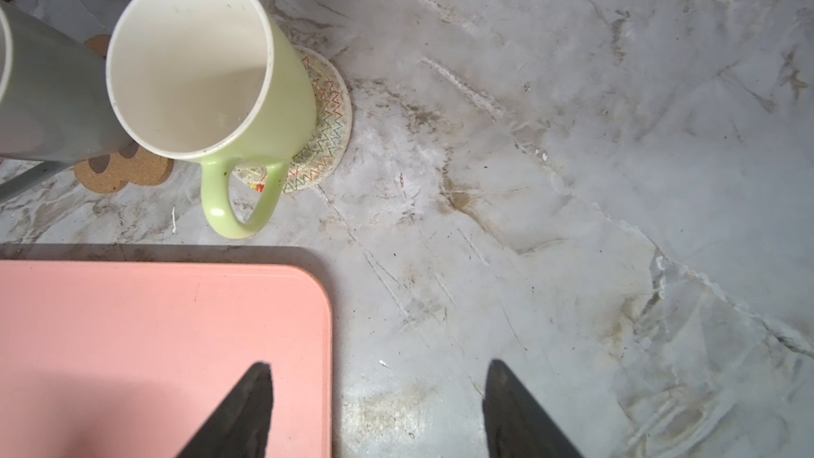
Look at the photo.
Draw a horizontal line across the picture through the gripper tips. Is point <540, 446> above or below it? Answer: below
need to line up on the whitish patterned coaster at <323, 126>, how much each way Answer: left: 0.042 meters; up: 0.003 meters
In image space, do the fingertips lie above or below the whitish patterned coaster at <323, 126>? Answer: below
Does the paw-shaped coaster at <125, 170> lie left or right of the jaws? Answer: left
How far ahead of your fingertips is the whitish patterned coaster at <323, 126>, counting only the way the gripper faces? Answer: 0.183 meters
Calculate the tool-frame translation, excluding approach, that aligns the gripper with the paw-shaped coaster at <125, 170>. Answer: left: 0.197 meters; down: 0.031 meters
